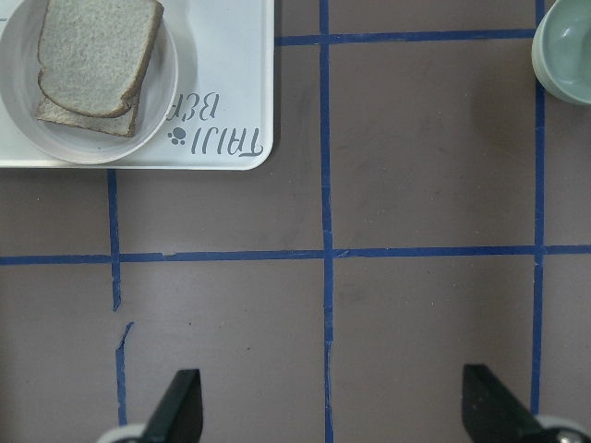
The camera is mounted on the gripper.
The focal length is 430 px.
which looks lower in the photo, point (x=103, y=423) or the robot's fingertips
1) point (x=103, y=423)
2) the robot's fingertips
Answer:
1
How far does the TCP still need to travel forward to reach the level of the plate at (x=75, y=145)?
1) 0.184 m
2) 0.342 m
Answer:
2
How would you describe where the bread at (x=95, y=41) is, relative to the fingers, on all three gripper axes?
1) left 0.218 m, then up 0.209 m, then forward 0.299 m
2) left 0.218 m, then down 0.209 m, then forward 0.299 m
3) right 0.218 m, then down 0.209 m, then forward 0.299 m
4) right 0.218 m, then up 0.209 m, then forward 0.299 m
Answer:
1
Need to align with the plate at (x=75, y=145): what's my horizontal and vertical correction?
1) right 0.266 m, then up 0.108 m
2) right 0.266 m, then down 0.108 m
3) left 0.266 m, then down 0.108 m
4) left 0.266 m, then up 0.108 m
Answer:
4
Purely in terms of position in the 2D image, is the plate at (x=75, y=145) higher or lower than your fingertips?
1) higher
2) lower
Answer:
1
